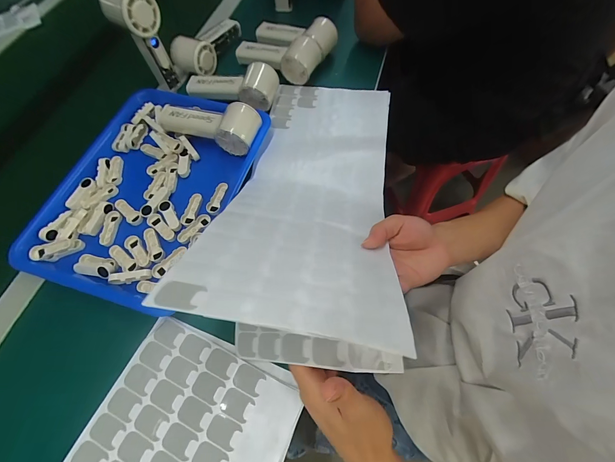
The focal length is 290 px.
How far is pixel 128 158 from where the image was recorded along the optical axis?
1.494ft

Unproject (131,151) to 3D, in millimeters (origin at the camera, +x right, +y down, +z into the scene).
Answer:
(-283, -128, 457)

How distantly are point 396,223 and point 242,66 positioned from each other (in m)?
0.44

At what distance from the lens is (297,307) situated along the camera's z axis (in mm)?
216

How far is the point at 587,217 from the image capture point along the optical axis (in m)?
0.23

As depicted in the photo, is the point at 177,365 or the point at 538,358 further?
the point at 177,365

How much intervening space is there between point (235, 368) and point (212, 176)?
27.1 cm

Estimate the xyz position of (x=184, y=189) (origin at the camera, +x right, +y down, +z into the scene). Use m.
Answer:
(-0.182, -0.061, 0.421)

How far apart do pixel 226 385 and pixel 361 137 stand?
15.23 inches

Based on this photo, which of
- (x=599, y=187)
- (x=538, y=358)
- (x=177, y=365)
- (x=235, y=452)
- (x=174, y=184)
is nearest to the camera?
(x=599, y=187)

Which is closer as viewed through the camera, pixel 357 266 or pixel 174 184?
pixel 357 266

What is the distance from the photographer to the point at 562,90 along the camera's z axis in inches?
22.34

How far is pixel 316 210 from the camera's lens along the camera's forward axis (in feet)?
1.21

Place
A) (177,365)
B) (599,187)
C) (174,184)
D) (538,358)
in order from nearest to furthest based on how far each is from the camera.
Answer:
1. (599,187)
2. (538,358)
3. (177,365)
4. (174,184)

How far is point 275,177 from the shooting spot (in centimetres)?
41.8

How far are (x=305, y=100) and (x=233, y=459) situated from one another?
0.51 m

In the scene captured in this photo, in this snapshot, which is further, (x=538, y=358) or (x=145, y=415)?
(x=145, y=415)

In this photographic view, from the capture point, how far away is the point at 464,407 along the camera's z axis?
374 millimetres

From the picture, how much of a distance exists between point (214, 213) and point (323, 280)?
0.22m

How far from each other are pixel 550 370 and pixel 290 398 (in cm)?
23.3

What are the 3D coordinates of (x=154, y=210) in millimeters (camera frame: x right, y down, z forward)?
(-215, -29, 399)

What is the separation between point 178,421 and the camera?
29.8cm

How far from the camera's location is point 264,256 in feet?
0.88
